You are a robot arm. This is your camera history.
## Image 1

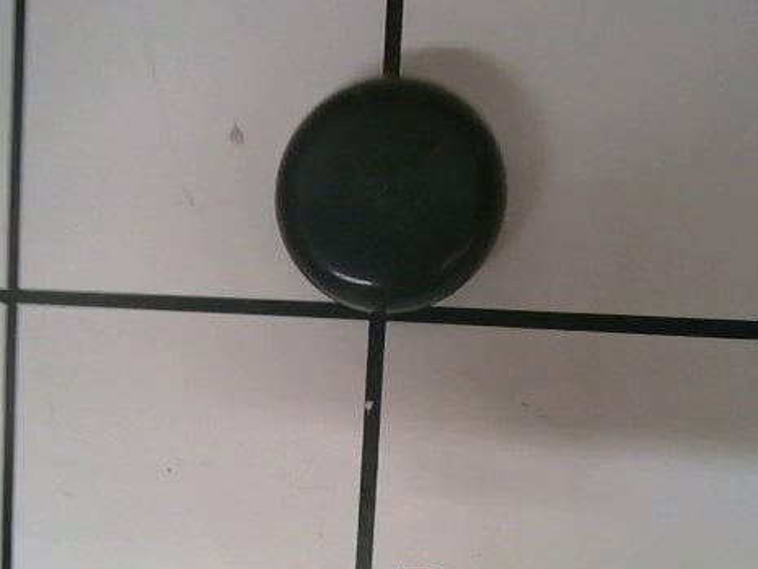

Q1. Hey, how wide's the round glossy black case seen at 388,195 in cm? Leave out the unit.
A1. 4.8

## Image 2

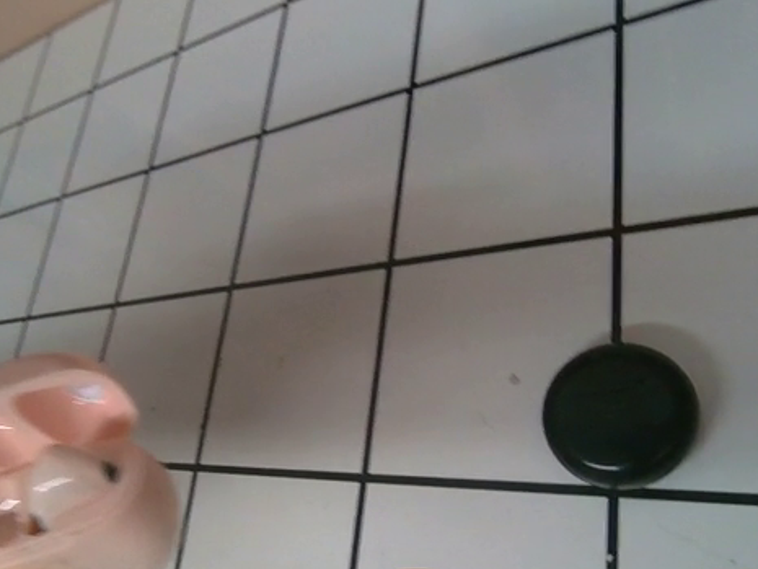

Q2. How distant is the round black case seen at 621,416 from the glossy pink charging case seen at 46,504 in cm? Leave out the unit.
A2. 17.2

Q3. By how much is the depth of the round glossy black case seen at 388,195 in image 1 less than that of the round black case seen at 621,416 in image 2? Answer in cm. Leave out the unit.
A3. 7.7

